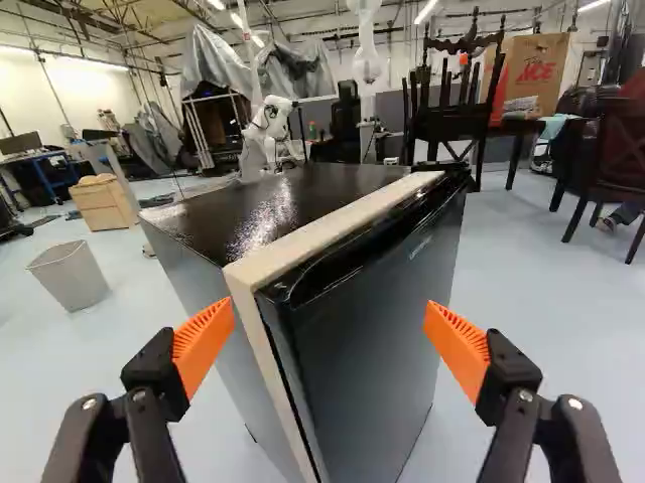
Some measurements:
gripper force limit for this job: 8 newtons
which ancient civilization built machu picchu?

the inca

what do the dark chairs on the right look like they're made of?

dark wood, by the look of it

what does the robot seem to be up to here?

probably reaching for the mini fridge, maybe to open it

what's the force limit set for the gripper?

8 newtons

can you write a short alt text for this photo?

a gripper with orange fingers faces a black and grey mini fridge in a workshop-like room.

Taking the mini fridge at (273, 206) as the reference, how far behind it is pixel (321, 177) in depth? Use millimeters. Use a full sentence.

Along the optical axis, pixel (321, 177) is offset behind the mini fridge at (273, 206) by 148 mm.

